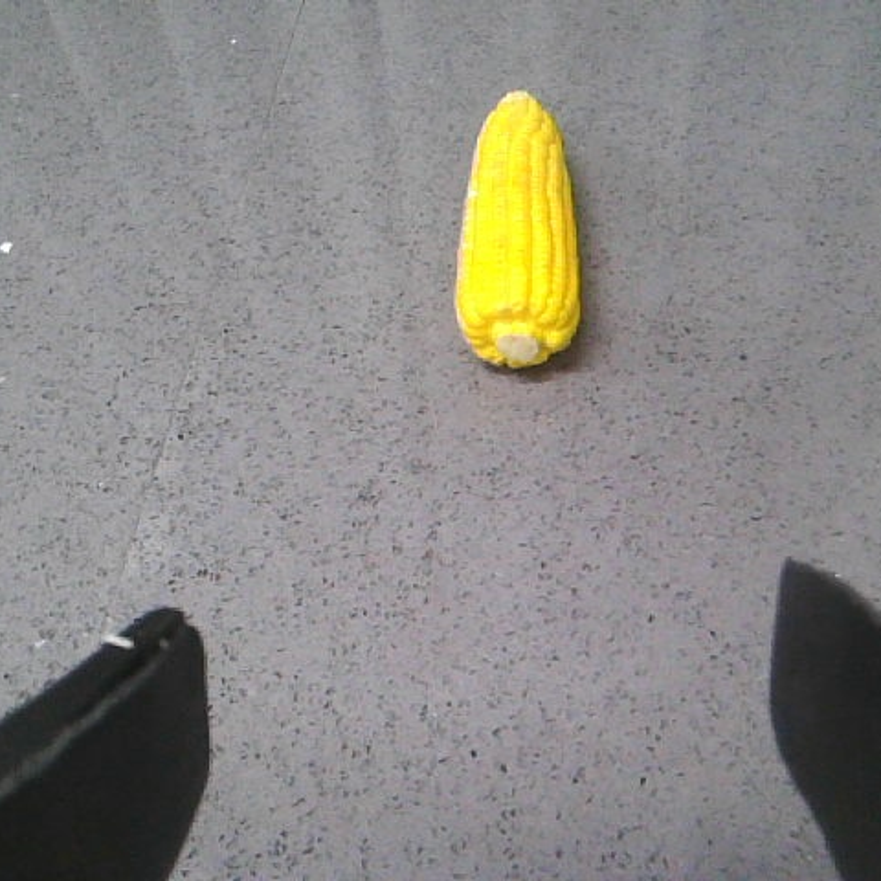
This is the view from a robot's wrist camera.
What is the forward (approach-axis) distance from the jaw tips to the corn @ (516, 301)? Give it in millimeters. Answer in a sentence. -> The forward distance from the fingertips along the tool axis to the corn @ (516, 301) is 245 millimeters.
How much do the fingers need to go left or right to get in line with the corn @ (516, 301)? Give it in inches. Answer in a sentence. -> Centering the tool tip on the corn @ (516, 301) calls for a sideways translation of 0.4 inches right.
